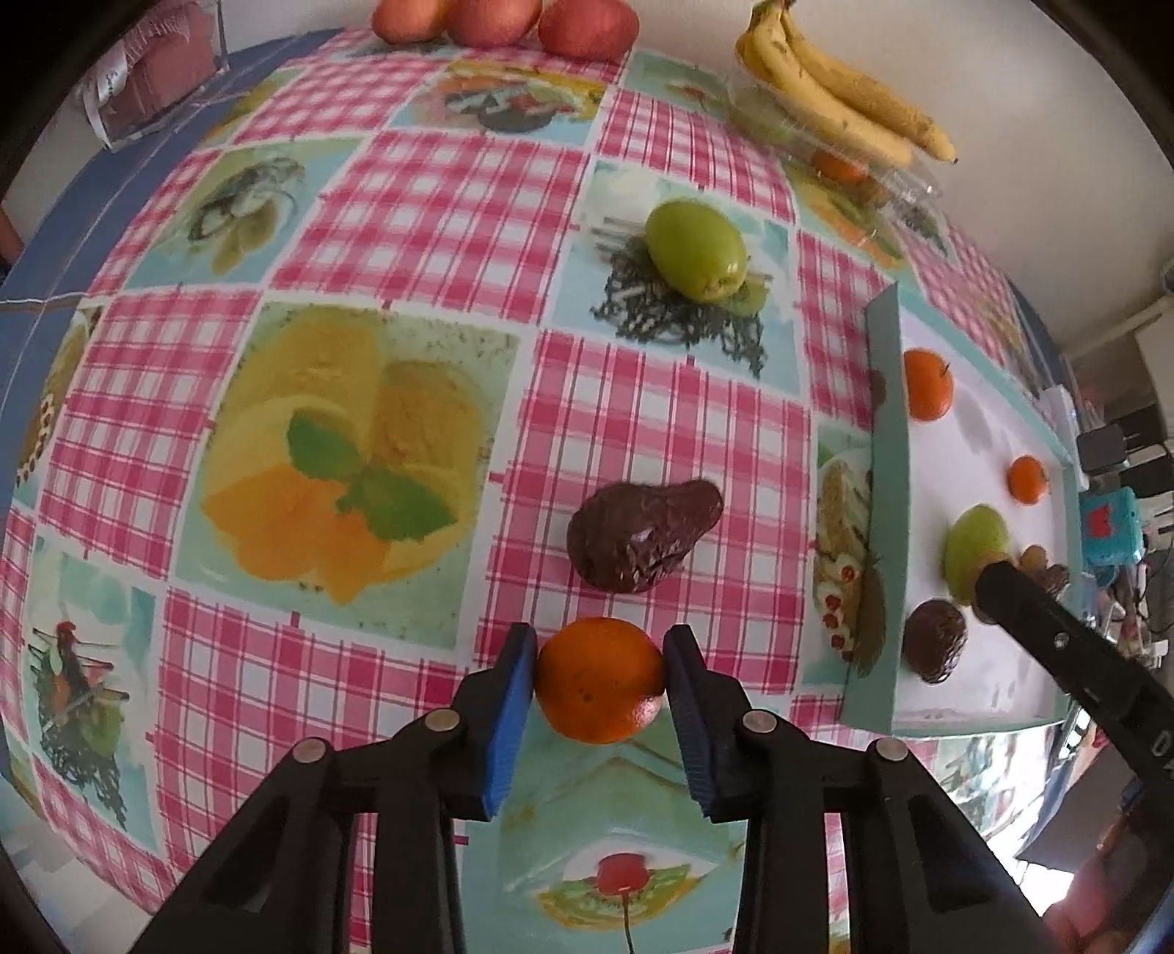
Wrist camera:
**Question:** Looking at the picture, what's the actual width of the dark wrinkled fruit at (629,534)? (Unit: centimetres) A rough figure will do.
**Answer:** 3 centimetres.

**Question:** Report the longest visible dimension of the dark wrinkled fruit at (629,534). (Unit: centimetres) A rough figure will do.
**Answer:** 4 centimetres.

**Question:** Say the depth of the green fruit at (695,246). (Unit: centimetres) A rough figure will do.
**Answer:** 15 centimetres.

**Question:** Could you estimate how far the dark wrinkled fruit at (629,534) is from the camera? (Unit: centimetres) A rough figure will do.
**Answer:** 12 centimetres.

